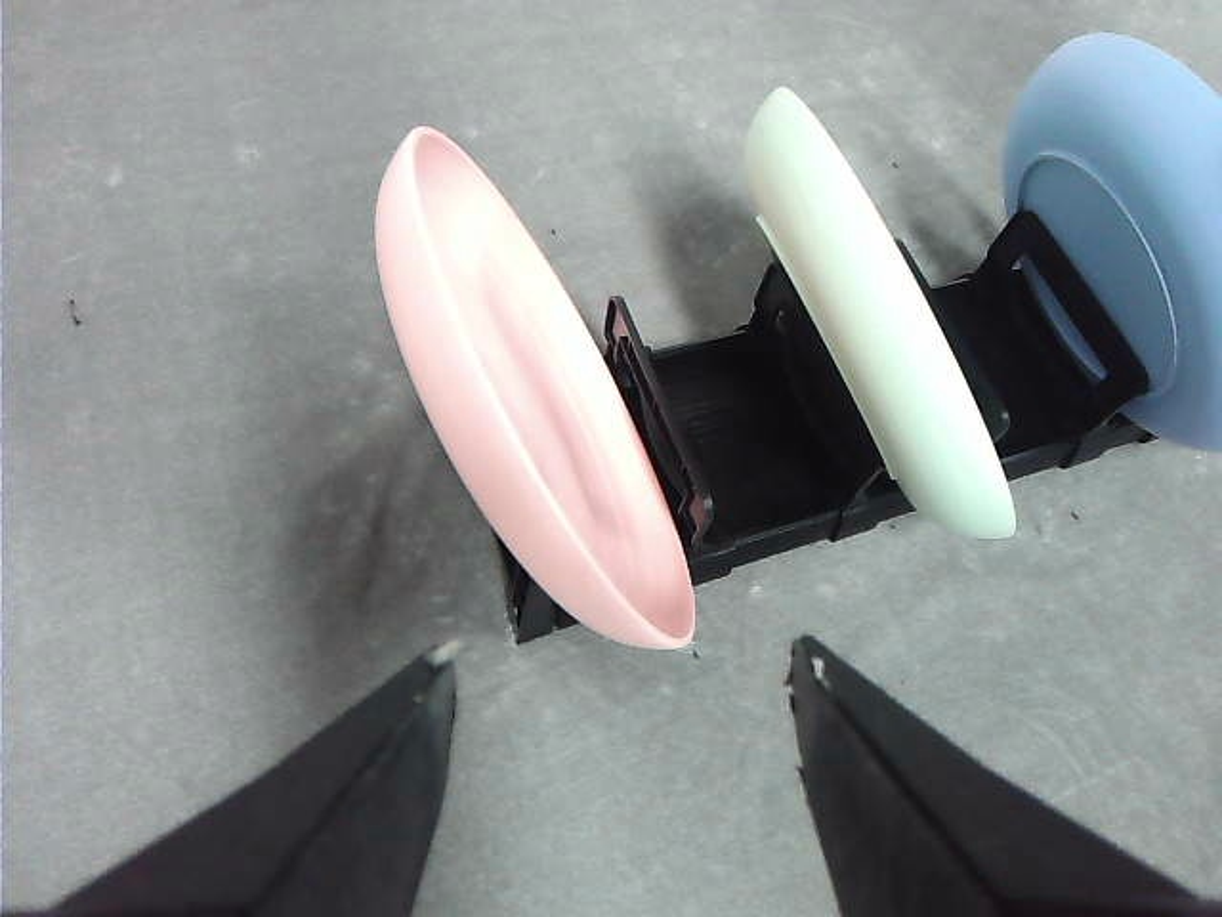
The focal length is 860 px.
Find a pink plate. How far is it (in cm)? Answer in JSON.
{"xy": [548, 497], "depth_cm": 22.1}
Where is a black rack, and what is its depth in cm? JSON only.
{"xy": [766, 459], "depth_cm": 42.3}
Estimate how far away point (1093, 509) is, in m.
0.45
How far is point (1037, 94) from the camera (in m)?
0.40
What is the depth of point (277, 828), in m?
0.08
